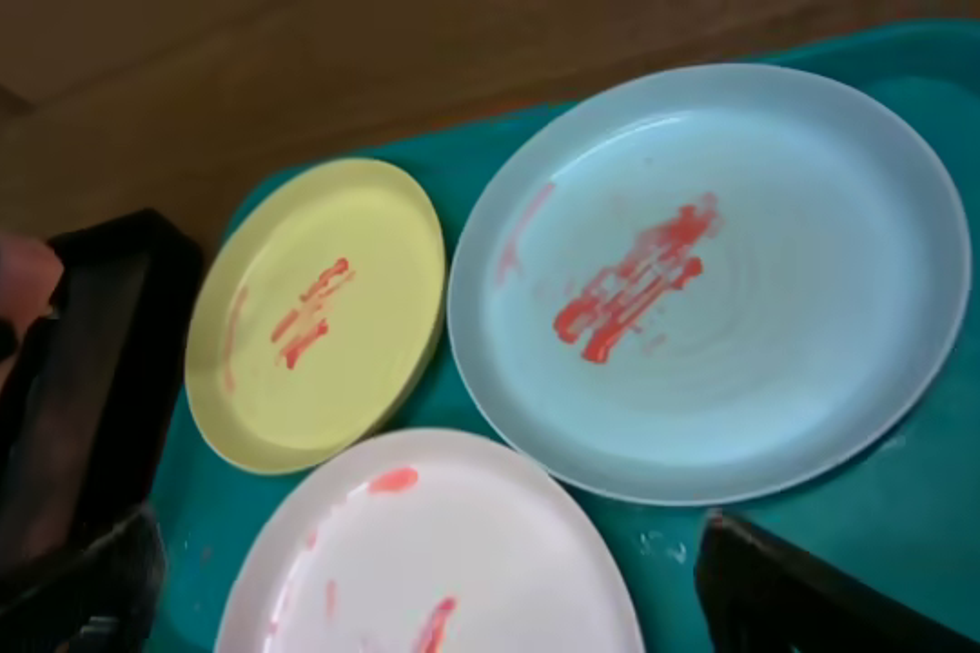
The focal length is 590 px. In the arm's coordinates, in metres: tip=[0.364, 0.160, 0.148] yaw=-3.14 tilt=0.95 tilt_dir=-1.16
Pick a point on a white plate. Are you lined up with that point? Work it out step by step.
White plate: at (429, 545)
Where the gripper would land if lowered vertically: (618, 563)
Offset right in the image ≈ -0.082 m
Offset up in the image ≈ 0.008 m
Image right, in the arm's axes = (cos(yaw), sin(yaw)) = (cos(-3.14), sin(-3.14)) = (-1.000, -0.002)
Image up, in the arm's axes = (-sin(yaw), cos(yaw)) = (0.002, -1.000)
Move = offset right × image right + offset up × image up = -0.082 × (-1.000, -0.002) + 0.008 × (0.002, -1.000) = (0.082, -0.008) m
Target = tip + move = (0.364, 0.160) + (0.082, -0.008) = (0.446, 0.152) m
Length of the move = √(0.082² + (-0.008)²) = 0.082 m
Lined up (within 0.02 m)? 0.082 ≥ 0.02, so no
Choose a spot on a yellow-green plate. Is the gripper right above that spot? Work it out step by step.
Yellow-green plate: at (316, 311)
Where the gripper would land if lowered vertically: (618, 563)
Offset right in the image ≈ -0.165 m
Offset up in the image ≈ 0.141 m
Image right, in the arm's axes = (cos(yaw), sin(yaw)) = (cos(-3.14), sin(-3.14)) = (-1.000, -0.002)
Image up, in the arm's axes = (-sin(yaw), cos(yaw)) = (0.002, -1.000)
Move = offset right × image right + offset up × image up = -0.165 × (-1.000, -0.002) + 0.141 × (0.002, -1.000) = (0.165, -0.141) m
Target = tip + move = (0.364, 0.160) + (0.165, -0.141) = (0.529, 0.019) m
Length of the move = √(0.165² + (-0.141)²) = 0.217 m
Lined up (within 0.02 m)? 0.217 ≥ 0.02, so no
